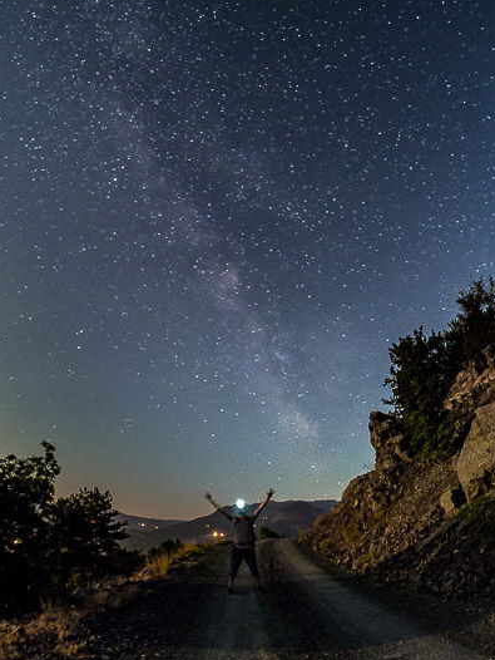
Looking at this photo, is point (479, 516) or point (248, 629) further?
point (479, 516)

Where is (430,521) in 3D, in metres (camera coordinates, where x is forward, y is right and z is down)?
(13.57, 5.84, 6.13)

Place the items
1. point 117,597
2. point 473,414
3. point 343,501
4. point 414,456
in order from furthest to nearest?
point 343,501
point 414,456
point 473,414
point 117,597

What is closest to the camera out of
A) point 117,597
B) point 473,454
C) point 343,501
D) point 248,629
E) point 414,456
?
point 248,629

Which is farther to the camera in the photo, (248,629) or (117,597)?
(117,597)

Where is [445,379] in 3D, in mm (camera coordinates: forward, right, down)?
(20374, 9397, 2404)

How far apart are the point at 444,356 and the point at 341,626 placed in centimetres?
1650

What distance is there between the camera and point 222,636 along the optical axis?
7.00 metres

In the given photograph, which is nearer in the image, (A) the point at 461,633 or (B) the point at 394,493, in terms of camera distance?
(A) the point at 461,633

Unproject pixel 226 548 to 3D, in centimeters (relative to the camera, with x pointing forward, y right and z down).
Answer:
(2628, -131, 1360)

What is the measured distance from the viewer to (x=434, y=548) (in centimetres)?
1145

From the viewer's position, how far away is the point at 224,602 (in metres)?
9.64

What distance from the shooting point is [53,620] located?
7.35 metres

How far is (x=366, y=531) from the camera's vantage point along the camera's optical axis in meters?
18.5

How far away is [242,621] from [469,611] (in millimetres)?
4137

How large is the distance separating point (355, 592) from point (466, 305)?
53.6 ft

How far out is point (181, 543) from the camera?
29284mm

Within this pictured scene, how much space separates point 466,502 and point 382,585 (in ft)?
11.9

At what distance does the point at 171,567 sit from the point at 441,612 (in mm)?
11277

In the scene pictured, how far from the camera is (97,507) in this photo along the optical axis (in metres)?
22.1

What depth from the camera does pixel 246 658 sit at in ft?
19.3

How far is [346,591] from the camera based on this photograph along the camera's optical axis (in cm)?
1074

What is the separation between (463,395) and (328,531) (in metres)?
11.5
